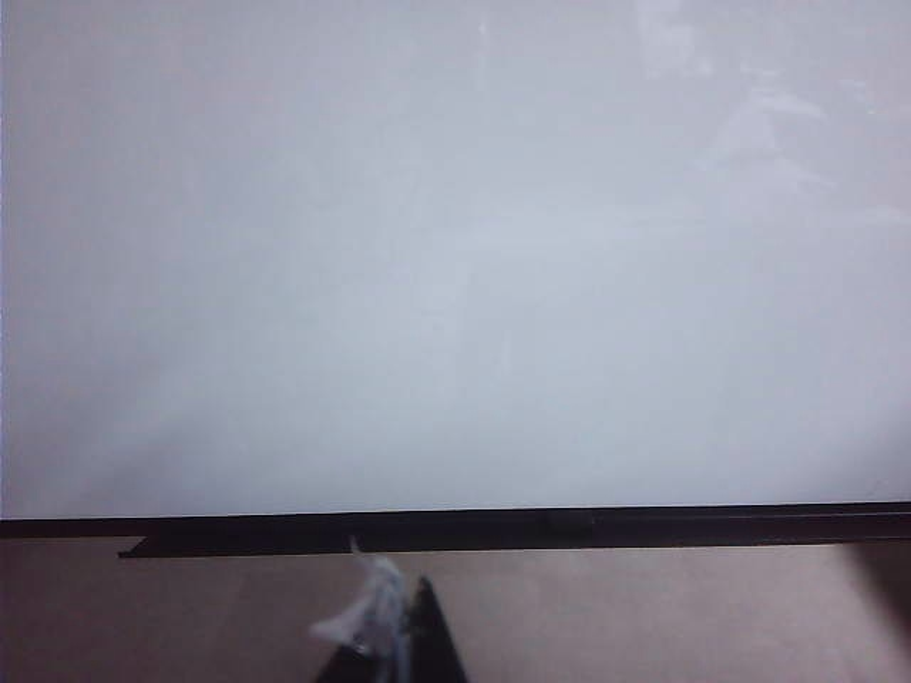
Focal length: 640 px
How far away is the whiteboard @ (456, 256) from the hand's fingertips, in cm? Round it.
32 cm.
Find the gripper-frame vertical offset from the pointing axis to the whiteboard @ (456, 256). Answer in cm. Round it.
7 cm down.
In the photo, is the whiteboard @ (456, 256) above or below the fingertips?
Above.
